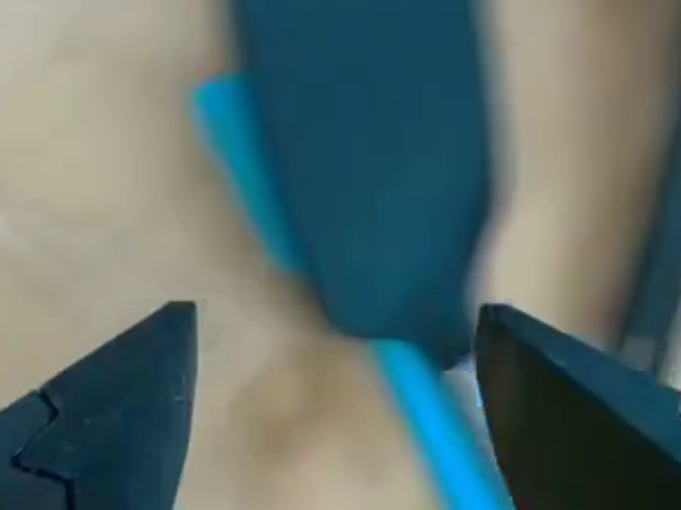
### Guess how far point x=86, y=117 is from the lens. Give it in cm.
18 cm.

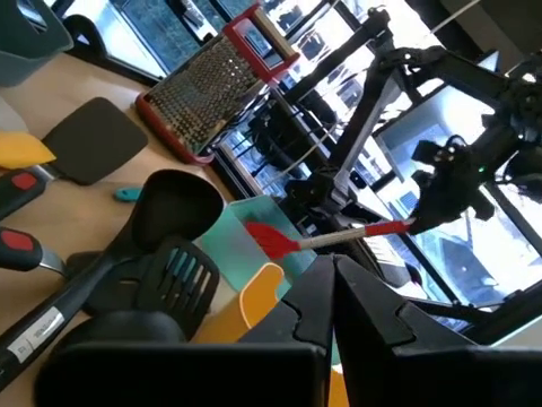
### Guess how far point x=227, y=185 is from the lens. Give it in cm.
71 cm.

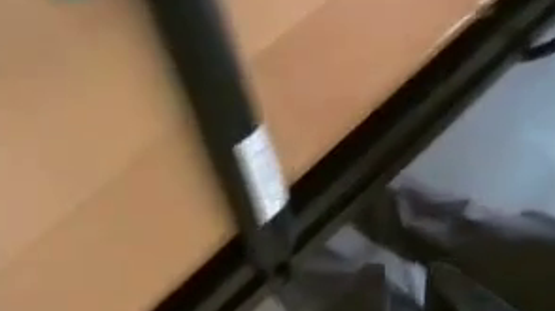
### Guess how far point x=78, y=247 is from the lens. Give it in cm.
19 cm.

